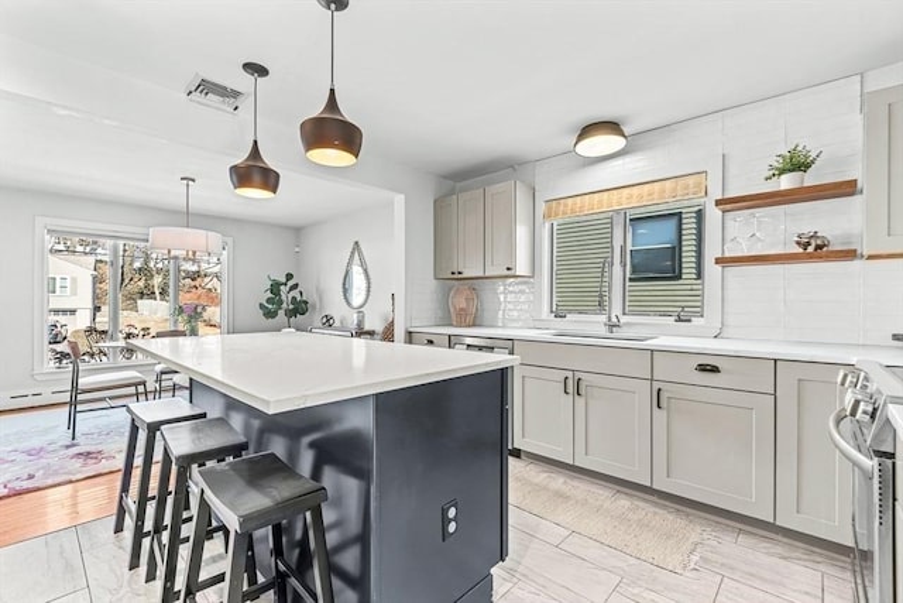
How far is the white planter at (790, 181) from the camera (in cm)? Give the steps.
Edges: (778, 180), (805, 177)
Real size: about 15.5 cm
Size in the image = sqrt((805 - 778)^2 + (180 - 177)^2) = 27 px
Focal length: about 420 px
Depth = focal length * real size / size in the image = 420 * 15.5 / 27 = 241.1 cm
